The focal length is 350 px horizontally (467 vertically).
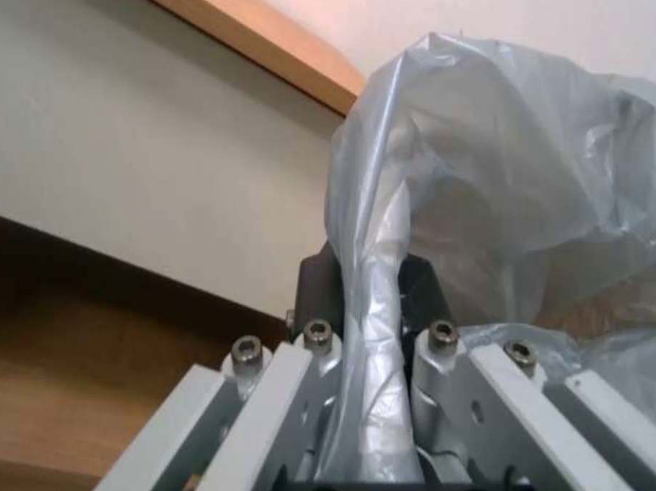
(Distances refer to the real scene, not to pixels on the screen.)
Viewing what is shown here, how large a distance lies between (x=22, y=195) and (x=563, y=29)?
0.721m

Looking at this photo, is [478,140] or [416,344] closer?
[416,344]

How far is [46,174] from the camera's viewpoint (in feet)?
0.782

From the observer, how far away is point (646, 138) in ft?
0.427

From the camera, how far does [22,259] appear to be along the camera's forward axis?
49.5cm

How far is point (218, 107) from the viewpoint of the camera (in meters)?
0.236

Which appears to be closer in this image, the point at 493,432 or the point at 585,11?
the point at 493,432

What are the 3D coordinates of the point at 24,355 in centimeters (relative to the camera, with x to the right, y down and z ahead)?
(-35.4, 9.7, 41.2)

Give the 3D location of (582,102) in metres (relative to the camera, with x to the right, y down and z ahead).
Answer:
(0.094, -0.040, 0.128)

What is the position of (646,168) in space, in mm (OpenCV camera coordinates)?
(122, -22, 132)

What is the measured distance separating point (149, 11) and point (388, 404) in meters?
0.217

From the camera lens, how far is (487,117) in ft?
0.413

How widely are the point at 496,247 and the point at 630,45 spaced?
674 millimetres

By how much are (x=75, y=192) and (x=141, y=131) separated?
0.059 meters

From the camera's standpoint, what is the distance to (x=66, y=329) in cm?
45.7

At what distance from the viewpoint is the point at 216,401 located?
0.257 ft

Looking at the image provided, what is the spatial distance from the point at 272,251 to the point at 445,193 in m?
0.170

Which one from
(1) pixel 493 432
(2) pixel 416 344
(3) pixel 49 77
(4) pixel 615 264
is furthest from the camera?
(3) pixel 49 77

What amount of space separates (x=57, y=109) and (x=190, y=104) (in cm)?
8.1

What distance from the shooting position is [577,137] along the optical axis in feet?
0.424

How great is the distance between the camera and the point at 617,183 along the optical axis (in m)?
0.136

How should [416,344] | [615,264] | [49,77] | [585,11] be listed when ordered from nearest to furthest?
[416,344]
[615,264]
[49,77]
[585,11]

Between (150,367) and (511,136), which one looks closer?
(511,136)
